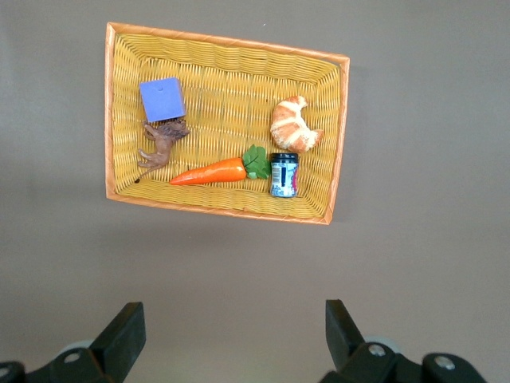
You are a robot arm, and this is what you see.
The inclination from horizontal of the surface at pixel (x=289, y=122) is 20 degrees.
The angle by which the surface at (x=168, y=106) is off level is 6 degrees.
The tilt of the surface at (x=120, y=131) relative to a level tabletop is 69 degrees.
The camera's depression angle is 82 degrees.
